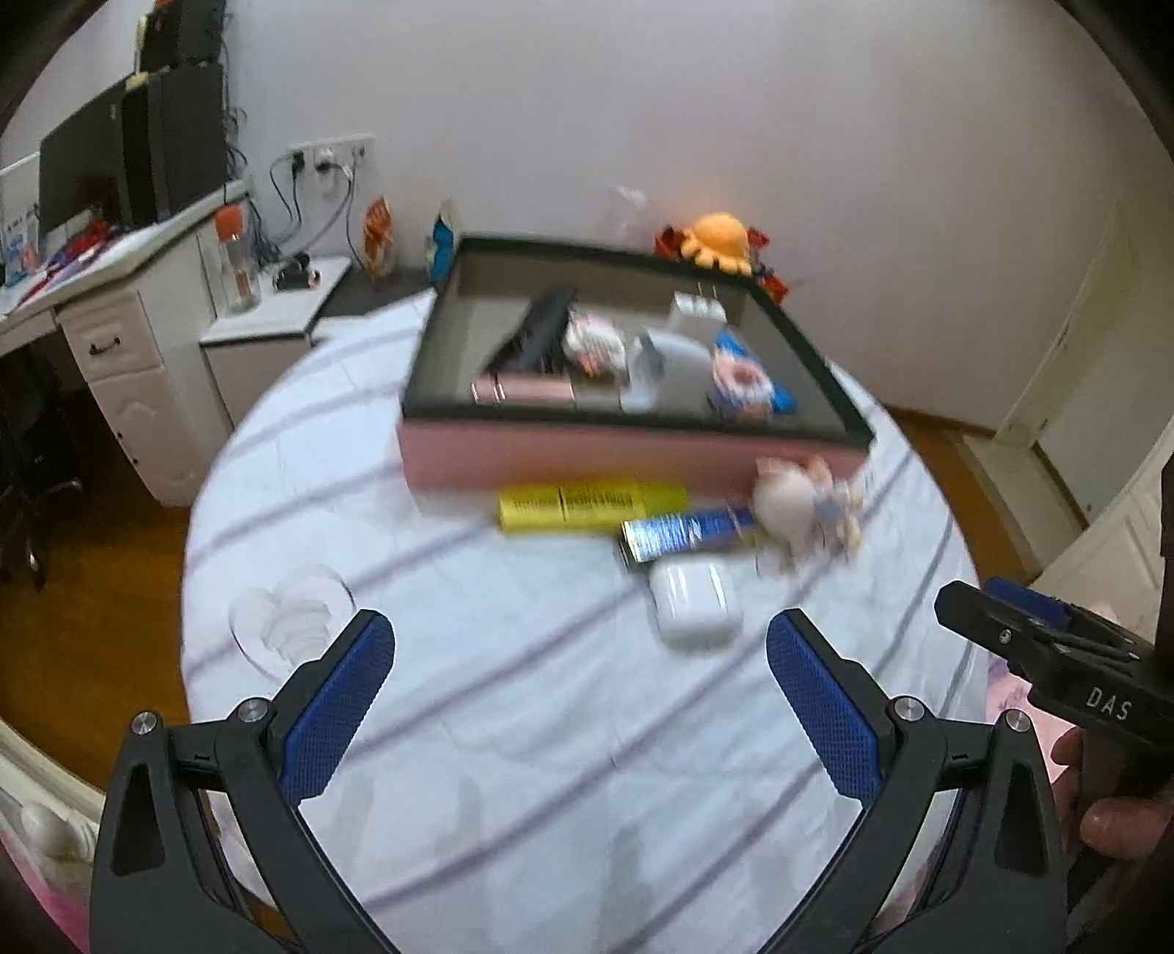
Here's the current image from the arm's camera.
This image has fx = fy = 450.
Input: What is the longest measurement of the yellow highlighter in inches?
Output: It measures roughly 4.0 inches.
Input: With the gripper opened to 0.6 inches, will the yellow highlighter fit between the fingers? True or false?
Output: False.
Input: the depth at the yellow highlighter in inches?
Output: It's about 9.1 inches away.
